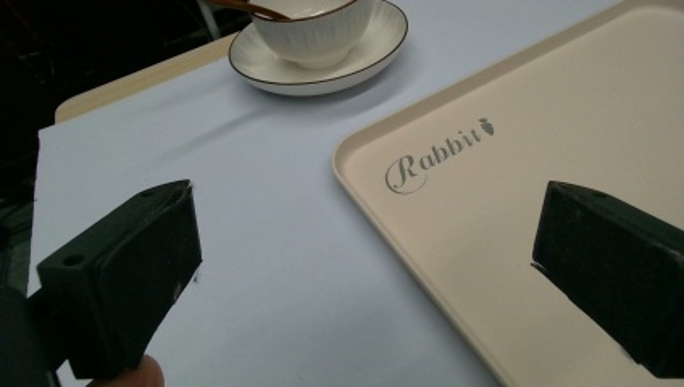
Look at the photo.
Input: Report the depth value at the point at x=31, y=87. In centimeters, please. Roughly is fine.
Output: 118
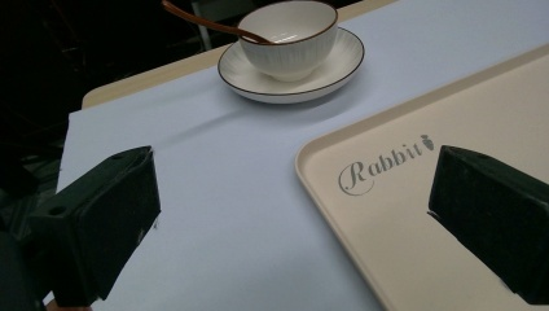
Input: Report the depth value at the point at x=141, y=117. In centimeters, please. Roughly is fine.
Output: 35
